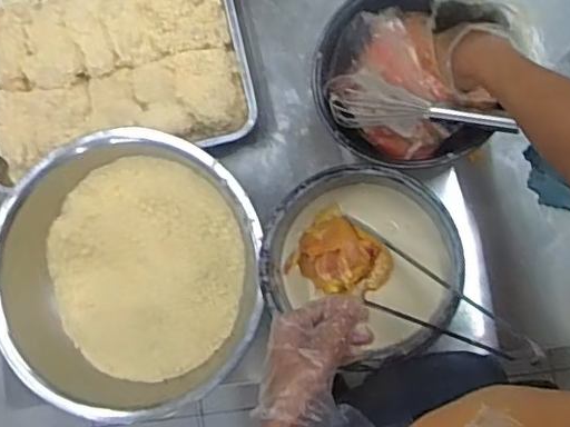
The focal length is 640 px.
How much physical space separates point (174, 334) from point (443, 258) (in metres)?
0.363

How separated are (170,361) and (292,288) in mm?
185

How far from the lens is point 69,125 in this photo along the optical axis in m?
0.865

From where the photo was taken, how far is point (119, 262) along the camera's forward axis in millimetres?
876

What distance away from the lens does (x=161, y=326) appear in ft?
2.770

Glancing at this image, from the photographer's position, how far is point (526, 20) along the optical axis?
0.670m

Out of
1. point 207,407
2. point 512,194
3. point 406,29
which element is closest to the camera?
point 406,29

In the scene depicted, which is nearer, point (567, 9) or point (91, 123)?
point (567, 9)

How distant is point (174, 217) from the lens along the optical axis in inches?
33.37

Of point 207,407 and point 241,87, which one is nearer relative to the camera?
point 241,87

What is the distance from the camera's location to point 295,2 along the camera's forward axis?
2.906 ft

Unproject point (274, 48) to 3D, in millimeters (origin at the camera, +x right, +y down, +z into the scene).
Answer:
(-15, -230, 893)

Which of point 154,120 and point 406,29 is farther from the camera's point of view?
point 154,120

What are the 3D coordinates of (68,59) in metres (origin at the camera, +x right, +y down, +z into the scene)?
(-0.288, -0.205, 0.870)

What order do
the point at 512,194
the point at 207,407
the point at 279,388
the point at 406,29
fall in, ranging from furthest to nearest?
the point at 207,407, the point at 512,194, the point at 406,29, the point at 279,388

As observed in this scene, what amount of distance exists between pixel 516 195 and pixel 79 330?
1.995 feet

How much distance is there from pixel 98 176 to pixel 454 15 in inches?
19.38

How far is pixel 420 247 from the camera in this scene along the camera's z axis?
81.6cm

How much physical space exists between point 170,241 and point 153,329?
0.116 m

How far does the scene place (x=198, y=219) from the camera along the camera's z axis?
845mm

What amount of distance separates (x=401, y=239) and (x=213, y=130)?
28.1 centimetres

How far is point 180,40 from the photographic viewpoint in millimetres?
838

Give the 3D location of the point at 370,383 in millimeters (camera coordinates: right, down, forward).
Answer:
(85, 170, 635)
